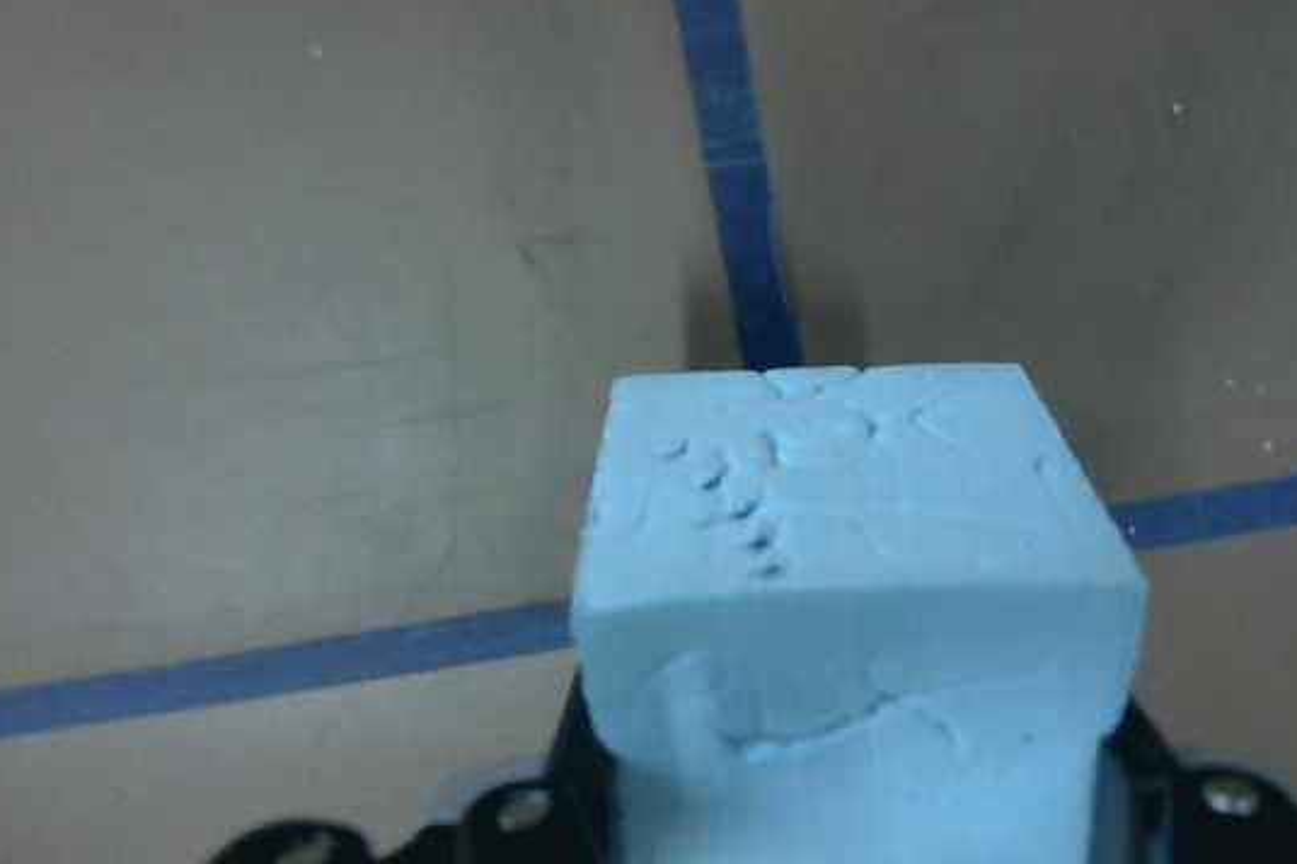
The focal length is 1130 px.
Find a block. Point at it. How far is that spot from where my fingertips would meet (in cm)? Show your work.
Where the fingertips would meet: pixel (835, 688), depth ≈ 16.0 cm
Block: pixel (857, 611), depth ≈ 11.4 cm
Forward = object depth − fingertip depth = 11.4 − 16.0 = -4.6 cm
Right of the fingertips ≈ -0.1 cm
Down from the fingertips ≈ -2.5 cm
Distance = √(forward² + right² + down²) = √((-4.6)² + (-0.1)² + (-2.5)²) = 5.2 cm
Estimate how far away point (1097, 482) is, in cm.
19.8
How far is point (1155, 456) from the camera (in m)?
0.197
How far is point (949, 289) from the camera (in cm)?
18.7
